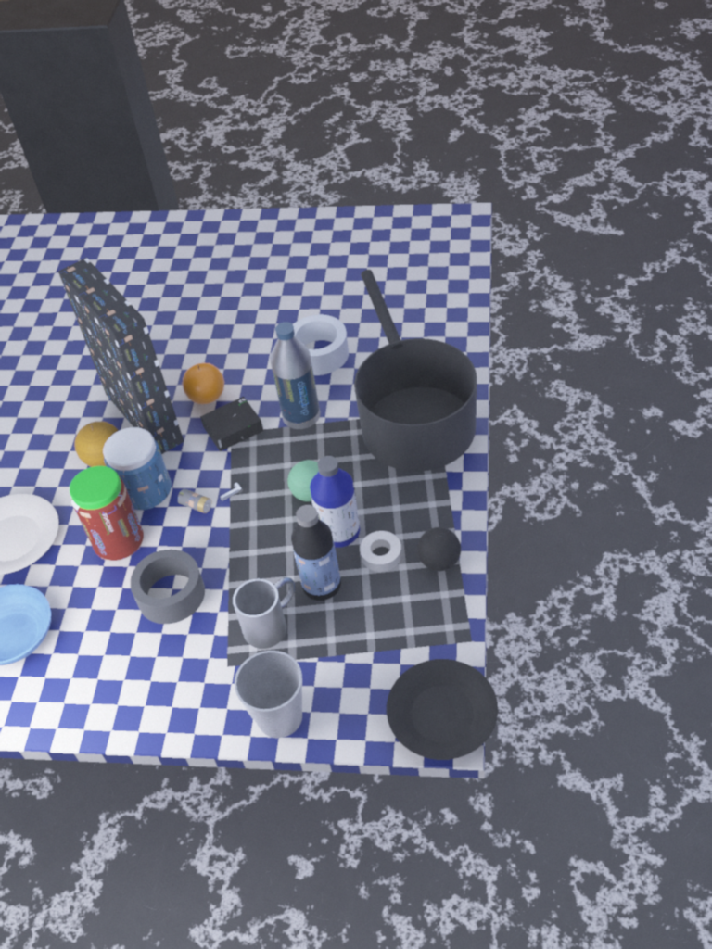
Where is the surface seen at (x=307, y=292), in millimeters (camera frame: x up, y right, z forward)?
(354, -95, 2097)

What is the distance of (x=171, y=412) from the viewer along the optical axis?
1811mm

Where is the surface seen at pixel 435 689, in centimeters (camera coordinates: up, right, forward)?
(-30.2, 11.1, 151.5)

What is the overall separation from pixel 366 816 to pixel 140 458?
33.34 inches

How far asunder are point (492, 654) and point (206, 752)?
0.909 m

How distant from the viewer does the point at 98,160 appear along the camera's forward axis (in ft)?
9.814

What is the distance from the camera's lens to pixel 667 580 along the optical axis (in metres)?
2.330

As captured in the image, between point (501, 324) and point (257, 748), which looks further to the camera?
point (501, 324)

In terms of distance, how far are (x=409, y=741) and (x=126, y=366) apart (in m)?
0.723

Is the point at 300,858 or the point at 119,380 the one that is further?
the point at 300,858

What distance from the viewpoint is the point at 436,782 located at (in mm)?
2086

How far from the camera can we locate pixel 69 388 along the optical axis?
198.6 centimetres

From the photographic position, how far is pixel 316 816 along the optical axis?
2065 millimetres

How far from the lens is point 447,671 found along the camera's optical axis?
152.1 centimetres

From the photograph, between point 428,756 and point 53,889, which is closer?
point 428,756

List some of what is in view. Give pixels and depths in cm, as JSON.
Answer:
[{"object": "jar", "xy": [106, 512], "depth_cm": 162.5}, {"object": "pot", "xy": [414, 398], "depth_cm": 188.1}]

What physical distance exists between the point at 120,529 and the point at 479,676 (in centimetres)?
59.3

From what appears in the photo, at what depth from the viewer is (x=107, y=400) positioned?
1.956 metres
